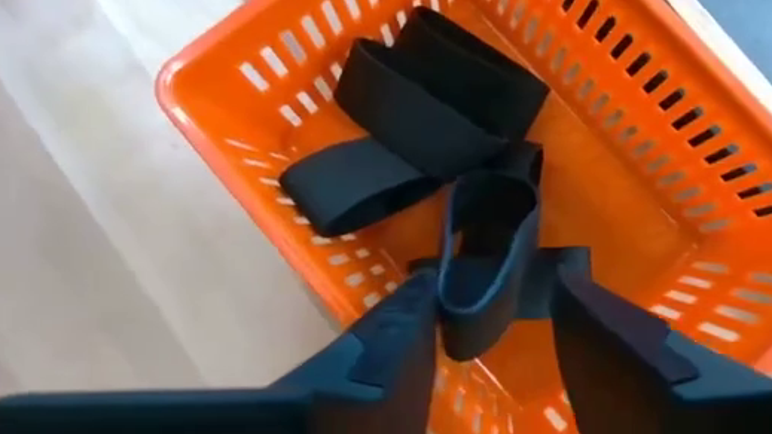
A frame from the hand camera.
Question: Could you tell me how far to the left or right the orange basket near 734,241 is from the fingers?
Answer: 78 mm right

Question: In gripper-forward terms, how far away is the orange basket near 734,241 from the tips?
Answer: 43 mm

